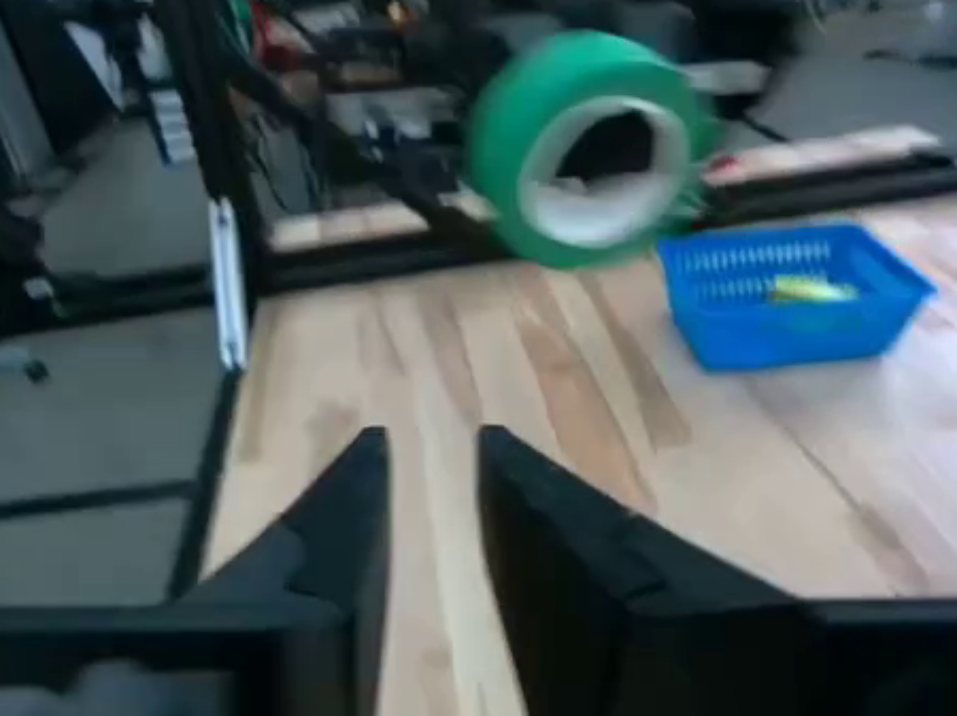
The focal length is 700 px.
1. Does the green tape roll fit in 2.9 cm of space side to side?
no
